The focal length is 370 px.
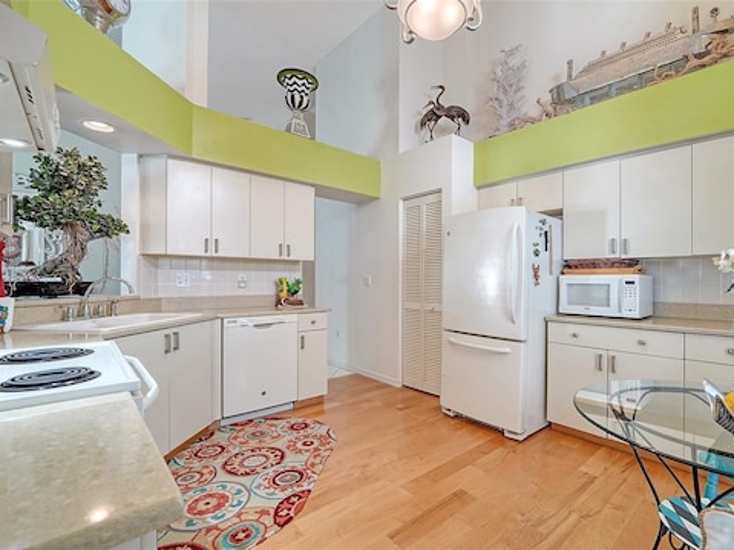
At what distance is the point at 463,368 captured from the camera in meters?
2.85

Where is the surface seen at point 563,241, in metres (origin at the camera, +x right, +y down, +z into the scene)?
(1.58, -0.27, 2.77)

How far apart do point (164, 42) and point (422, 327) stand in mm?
3200

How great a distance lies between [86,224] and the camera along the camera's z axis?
2422 millimetres

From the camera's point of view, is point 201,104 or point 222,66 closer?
point 201,104

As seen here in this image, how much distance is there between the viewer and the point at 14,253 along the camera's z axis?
2743 mm

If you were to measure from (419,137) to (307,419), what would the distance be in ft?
9.97

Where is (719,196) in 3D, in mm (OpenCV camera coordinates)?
(2180, -482, 2033)

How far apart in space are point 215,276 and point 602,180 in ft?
10.7

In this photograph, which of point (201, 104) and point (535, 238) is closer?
point (535, 238)

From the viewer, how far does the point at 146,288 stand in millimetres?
3025

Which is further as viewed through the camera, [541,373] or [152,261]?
[152,261]

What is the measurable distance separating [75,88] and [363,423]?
2.69m

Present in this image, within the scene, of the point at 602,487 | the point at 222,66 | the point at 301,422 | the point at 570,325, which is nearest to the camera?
the point at 602,487

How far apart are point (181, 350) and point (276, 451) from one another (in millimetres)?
886

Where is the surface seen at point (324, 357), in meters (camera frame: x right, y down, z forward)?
(-0.36, 0.74, 3.36)

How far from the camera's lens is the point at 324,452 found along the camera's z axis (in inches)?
95.0

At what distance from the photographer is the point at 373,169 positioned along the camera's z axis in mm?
4015

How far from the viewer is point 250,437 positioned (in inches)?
107

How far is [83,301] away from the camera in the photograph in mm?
2456

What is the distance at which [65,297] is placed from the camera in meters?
2.47

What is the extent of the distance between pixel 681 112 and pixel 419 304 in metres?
2.49

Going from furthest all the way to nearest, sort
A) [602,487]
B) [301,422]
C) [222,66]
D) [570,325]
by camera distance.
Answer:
[222,66] > [301,422] > [570,325] > [602,487]
